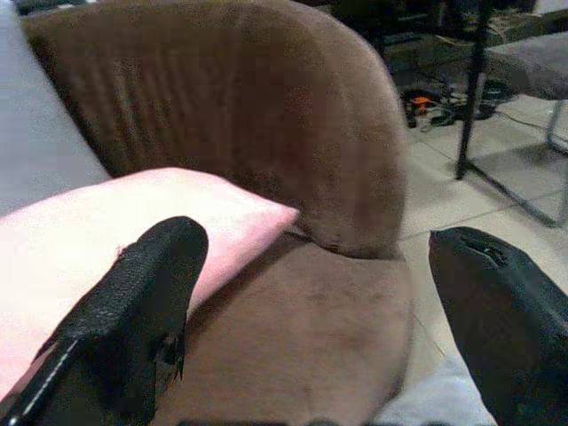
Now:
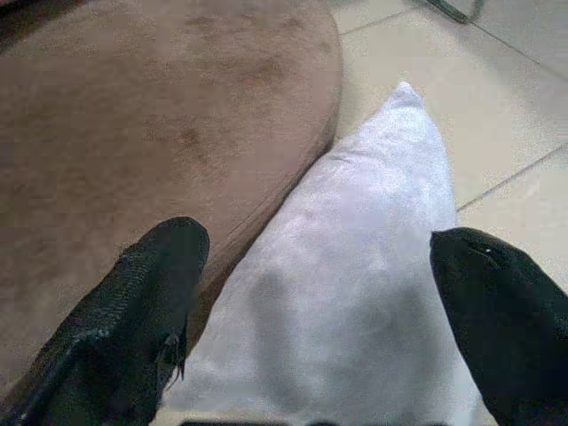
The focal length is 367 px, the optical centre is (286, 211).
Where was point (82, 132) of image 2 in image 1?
[248, 382]
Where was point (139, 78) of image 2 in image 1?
[280, 343]
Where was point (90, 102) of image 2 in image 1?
[252, 359]
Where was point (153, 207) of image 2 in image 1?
out of view
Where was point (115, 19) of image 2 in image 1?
[268, 294]
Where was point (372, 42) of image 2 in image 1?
hidden
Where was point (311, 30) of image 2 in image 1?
[388, 304]
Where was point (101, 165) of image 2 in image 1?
[257, 407]
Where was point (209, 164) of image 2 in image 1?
[316, 413]
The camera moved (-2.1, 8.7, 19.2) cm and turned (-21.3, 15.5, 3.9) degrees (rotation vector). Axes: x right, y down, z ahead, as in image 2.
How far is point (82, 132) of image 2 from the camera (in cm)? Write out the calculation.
In image 1: (248, 382)
Lens distortion: small
Corrected for the turn = (248, 382) rotated by (21.3, -15.5, -3.9) degrees = (157, 245)
Parallax in y = 245 - 132 = 113 px
Pixels from centre = 245 - 211 = 34 px
Depth = (focal length * move down - pixels from centre * move ahead) / parallax = (367 * 8.7 - 34 * 19.2) / 113 = (3192.9 - 652.8) / 113 = 2540.1 / 113 = 22.5 cm
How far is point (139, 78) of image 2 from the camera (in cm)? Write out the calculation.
In image 1: (280, 343)
Lens distortion: small
Corrected for the turn = (280, 343) rotated by (21.3, -15.5, -3.9) degrees = (185, 206)
Parallax in y = 206 - 78 = 128 px
Pixels from centre = 206 - 211 = -5 px
Depth = (focal length * move down - pixels from centre * move ahead) / parallax = (367 * 8.7 - (-5) * 19.2) / 128 = (3192.9 - (-96)) / 128 = 3288.9 / 128 = 25.7 cm
